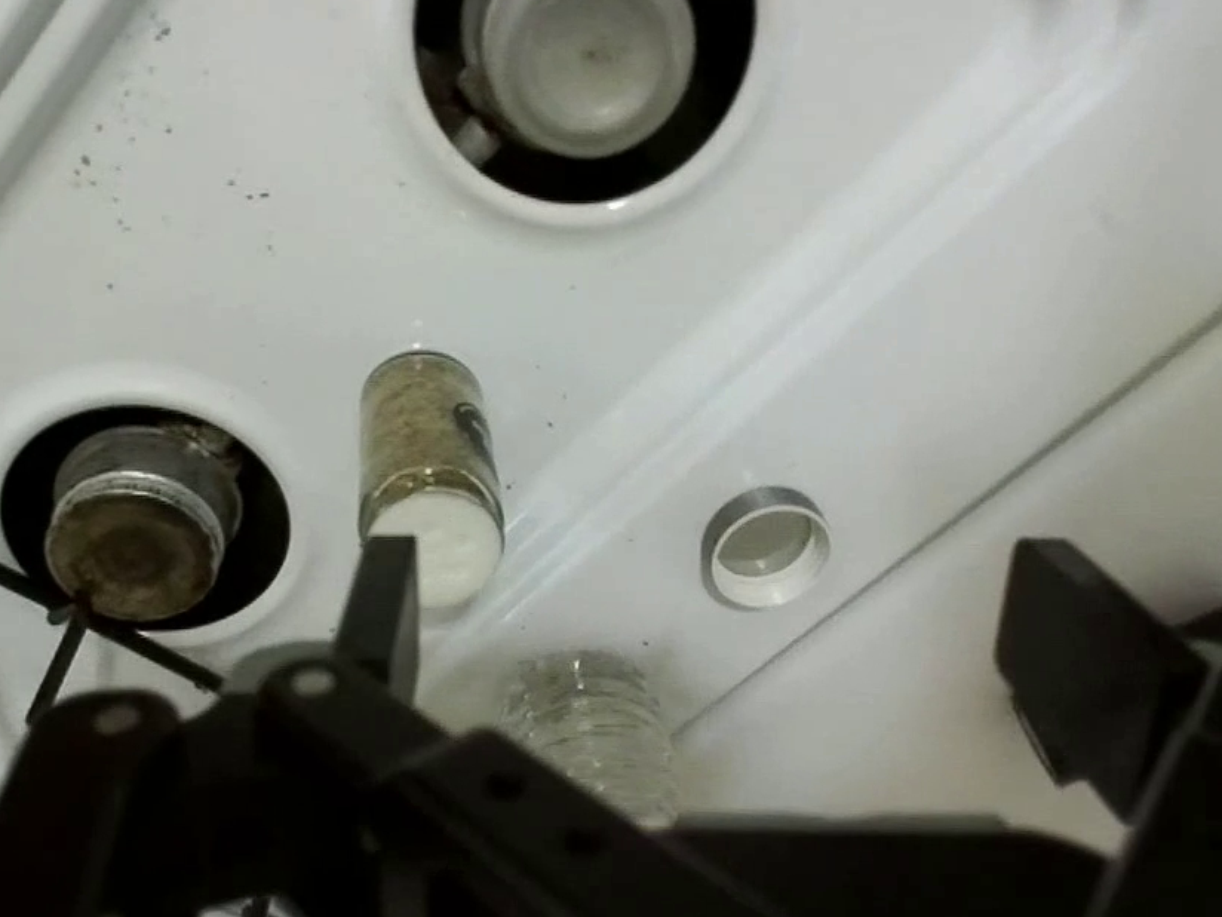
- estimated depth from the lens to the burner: 38.3 centimeters.
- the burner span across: 6.4 centimeters.
